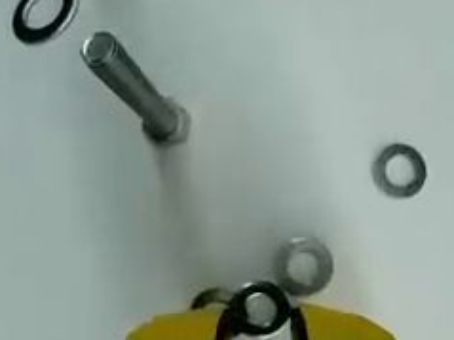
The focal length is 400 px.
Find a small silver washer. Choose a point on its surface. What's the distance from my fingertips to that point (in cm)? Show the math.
Where the fingertips would meet: at (278, 295), depth ~ 12.8 cm
Small silver washer: at (312, 245), depth ~ 12.7 cm
Ahead = object depth - fingertip depth = 12.7 - 12.8 = -0.1 cm
Right of the fingertips ~ 1.1 cm
Down from the fingertips ~ -1.8 cm
Distance = sqrt(ahead**2 + right**2 + down**2) = sqrt((-0.1)**2 + 1.1**2 + (-1.8)**2) = 2.1 cm
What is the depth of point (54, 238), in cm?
13.5
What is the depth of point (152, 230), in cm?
13.3
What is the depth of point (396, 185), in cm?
13.0
